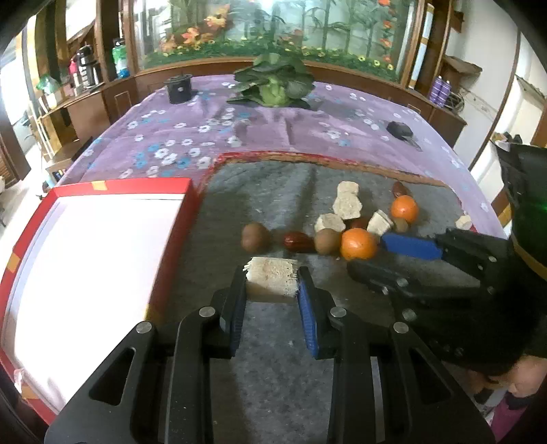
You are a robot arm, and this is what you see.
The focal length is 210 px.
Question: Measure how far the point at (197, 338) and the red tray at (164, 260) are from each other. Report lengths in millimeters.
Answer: approx. 87 mm

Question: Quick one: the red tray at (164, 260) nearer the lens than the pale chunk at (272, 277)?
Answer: no

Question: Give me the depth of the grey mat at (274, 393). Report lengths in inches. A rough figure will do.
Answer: approx. 4 in

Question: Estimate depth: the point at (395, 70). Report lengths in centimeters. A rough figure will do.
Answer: approx. 95 cm

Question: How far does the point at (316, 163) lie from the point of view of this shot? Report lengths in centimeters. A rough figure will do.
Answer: approx. 25 cm

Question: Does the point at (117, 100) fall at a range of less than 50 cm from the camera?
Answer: no

